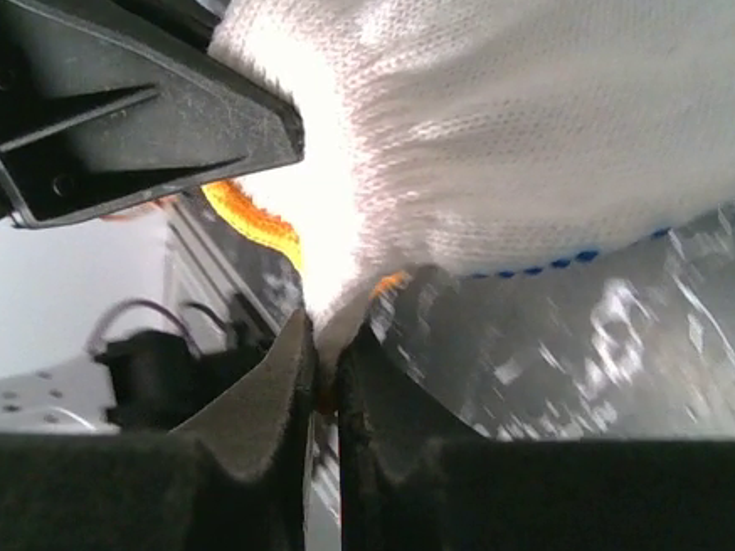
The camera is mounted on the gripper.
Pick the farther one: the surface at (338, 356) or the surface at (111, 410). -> It would be the surface at (111, 410).
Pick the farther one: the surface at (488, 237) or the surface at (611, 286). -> It would be the surface at (611, 286).
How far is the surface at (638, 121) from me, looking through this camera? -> The surface at (638, 121) sits about 4.8 inches away.
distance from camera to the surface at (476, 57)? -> Its depth is about 4.7 inches.
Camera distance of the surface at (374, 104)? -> Roughly 4.8 inches.
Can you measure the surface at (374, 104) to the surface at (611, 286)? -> Around 8.0 inches.
